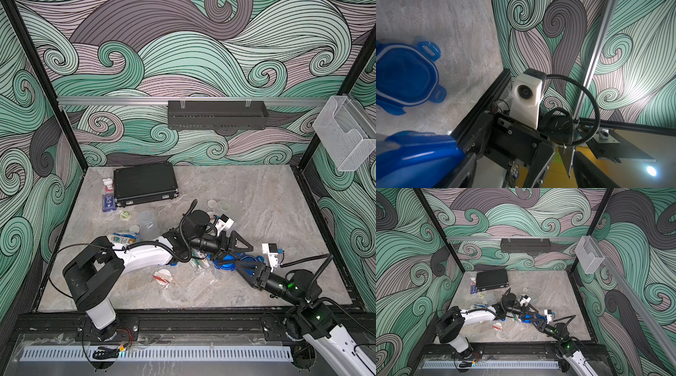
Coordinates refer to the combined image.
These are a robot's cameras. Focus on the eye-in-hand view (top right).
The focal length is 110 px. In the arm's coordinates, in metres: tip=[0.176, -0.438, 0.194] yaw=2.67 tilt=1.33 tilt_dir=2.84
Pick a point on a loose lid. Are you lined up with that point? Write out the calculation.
Loose lid: pixel (403, 74)
Spot straight below the gripper: (385, 126)
Offset right in the picture ≈ 0.032 m
Offset up in the picture ≈ 0.059 m
Picture right, in the arm's axes = (cos(yaw), sin(yaw)) = (cos(2.67), sin(2.67)) = (-0.891, 0.454)
Picture up, in the arm's axes = (-sin(yaw), cos(yaw)) = (-0.454, -0.891)
Move = offset right × picture right + offset up × picture up = 0.032 × (-0.891, 0.454) + 0.059 × (-0.454, -0.891) = (-0.055, -0.038) m
Goal = tip + move = (0.176, -0.438) + (-0.055, -0.038) = (0.121, -0.476) m
Distance to move = √((-0.055)² + (-0.038)²) = 0.067 m
Lined up (within 0.02 m)? 0.067 ≥ 0.02, so no
